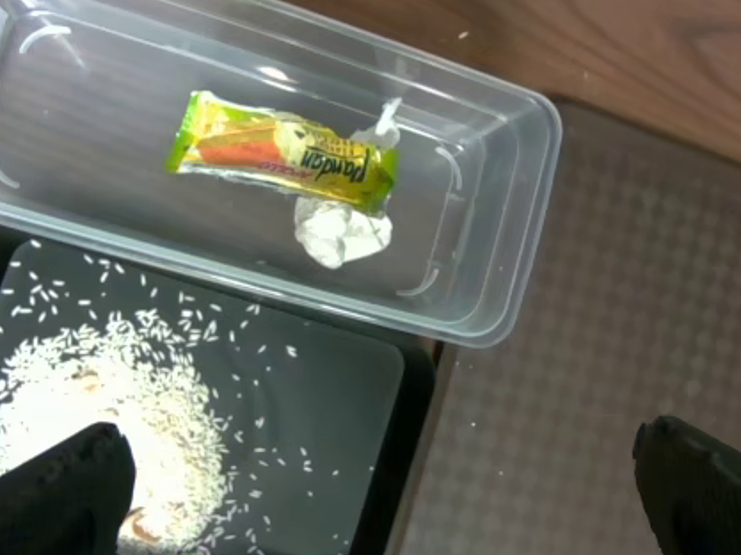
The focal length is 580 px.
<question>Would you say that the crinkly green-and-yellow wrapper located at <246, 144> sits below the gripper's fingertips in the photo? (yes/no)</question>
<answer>no</answer>
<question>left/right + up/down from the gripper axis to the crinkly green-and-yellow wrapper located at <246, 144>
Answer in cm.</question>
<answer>7.7 to the left, 2.3 down</answer>
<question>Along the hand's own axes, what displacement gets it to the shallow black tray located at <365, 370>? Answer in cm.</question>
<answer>0.9 to the left, 16.5 down, 23.1 forward</answer>
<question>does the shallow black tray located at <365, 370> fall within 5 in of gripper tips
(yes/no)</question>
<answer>no</answer>
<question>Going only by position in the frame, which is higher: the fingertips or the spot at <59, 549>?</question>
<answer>the fingertips</answer>
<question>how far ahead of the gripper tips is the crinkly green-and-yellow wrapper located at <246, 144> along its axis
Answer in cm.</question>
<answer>25.7</answer>
